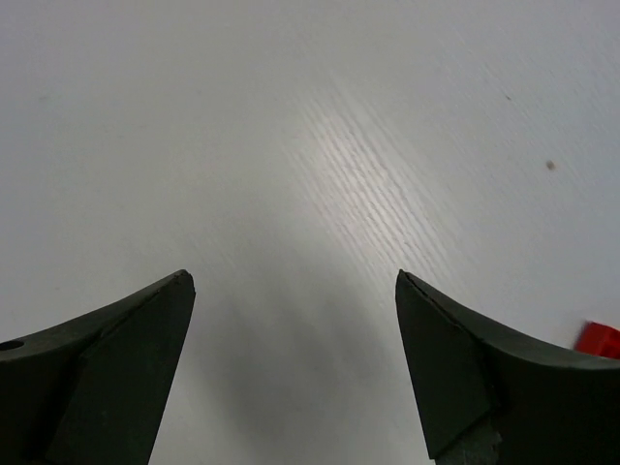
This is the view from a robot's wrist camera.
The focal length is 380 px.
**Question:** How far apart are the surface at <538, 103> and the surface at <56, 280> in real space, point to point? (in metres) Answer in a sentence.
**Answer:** The direct distance between the surface at <538, 103> and the surface at <56, 280> works out to 0.375 metres.

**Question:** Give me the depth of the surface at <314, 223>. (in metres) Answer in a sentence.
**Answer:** From the lens, the surface at <314, 223> is about 0.273 metres away.

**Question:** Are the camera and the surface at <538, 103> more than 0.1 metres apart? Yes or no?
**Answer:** Yes.

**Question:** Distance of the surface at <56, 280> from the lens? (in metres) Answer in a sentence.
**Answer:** The surface at <56, 280> has a depth from the camera of 0.282 metres.

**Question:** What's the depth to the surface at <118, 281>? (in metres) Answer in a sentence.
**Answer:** By my estimate, the surface at <118, 281> is 0.280 metres from the camera.

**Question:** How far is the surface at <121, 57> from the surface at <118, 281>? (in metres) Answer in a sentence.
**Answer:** The distance from the surface at <121, 57> to the surface at <118, 281> is 0.169 metres.

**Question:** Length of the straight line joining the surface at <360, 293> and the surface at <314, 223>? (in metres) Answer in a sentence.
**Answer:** As the crow flies, the surface at <360, 293> to the surface at <314, 223> is 0.060 metres.

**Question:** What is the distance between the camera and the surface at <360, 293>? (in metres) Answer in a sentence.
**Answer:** From the viewpoint of this photo, the surface at <360, 293> is 0.270 metres away.

